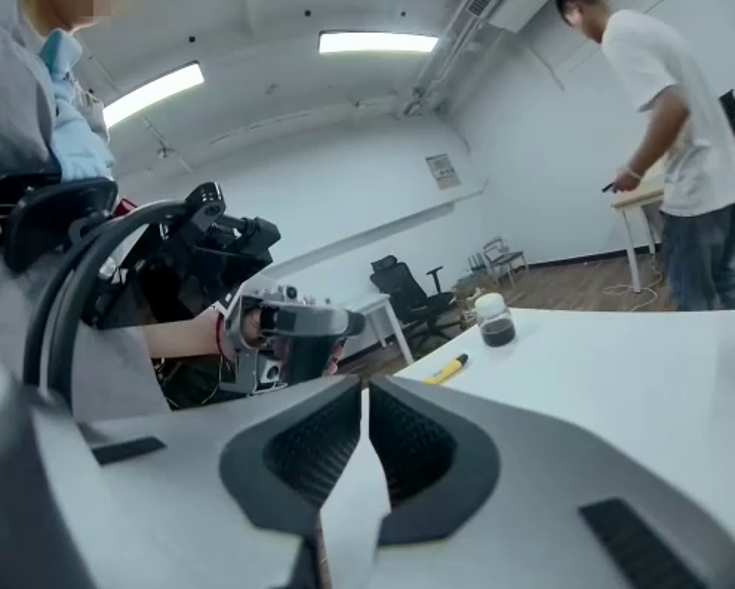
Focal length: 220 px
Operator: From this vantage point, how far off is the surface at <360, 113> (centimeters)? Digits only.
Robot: 244.5
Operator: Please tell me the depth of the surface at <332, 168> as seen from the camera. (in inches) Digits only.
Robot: 98.4
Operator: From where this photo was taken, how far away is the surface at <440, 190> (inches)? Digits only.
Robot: 112.7
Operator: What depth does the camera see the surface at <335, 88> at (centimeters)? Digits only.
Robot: 200.8
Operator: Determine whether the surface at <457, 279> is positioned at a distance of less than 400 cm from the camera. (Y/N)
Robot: Y.
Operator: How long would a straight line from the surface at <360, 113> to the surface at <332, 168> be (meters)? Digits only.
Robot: 0.927
